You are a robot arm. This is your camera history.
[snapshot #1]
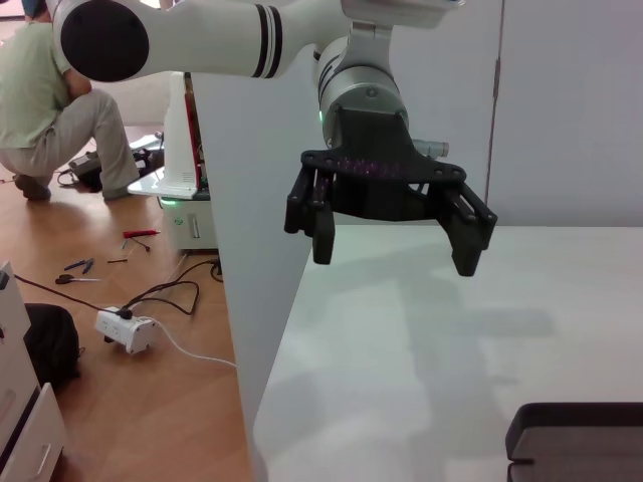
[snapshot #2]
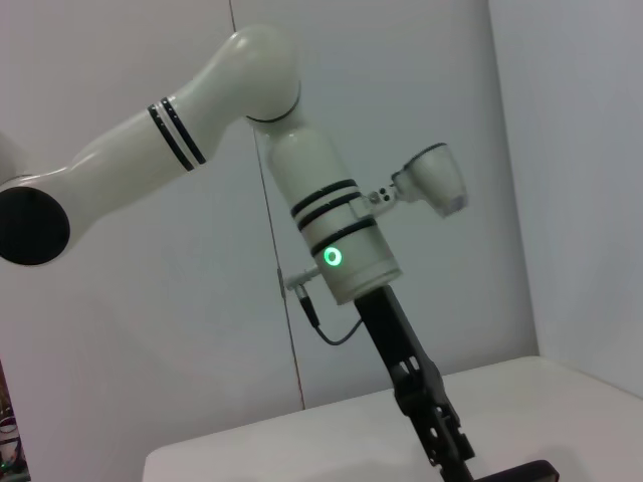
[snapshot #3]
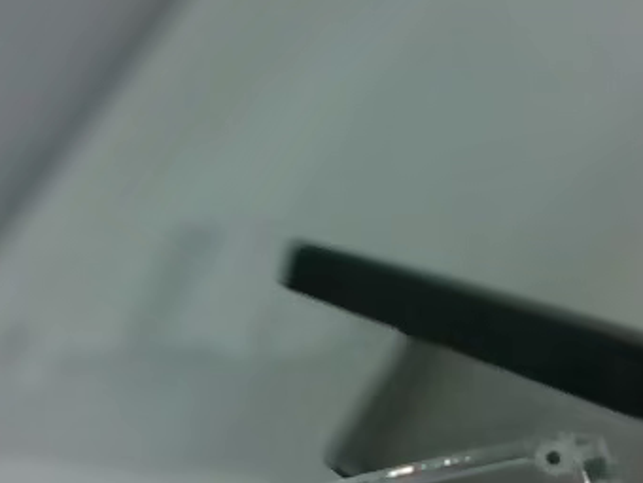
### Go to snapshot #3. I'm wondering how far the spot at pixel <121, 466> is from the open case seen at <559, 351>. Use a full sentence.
The direct distance between the open case seen at <559, 351> and the spot at pixel <121, 466> works out to 0.9 ft.

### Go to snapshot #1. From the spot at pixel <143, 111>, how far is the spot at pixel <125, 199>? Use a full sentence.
Measured point to point, the spot at pixel <143, 111> and the spot at pixel <125, 199> are 2.8 ft apart.

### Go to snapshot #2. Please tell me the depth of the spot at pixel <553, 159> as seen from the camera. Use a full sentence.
The spot at pixel <553, 159> lies at roughly 2.6 ft from the camera.

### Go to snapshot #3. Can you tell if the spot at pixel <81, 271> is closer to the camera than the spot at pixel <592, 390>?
No.

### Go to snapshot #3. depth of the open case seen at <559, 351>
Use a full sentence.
The open case seen at <559, 351> sits 0.9 ft from the camera.

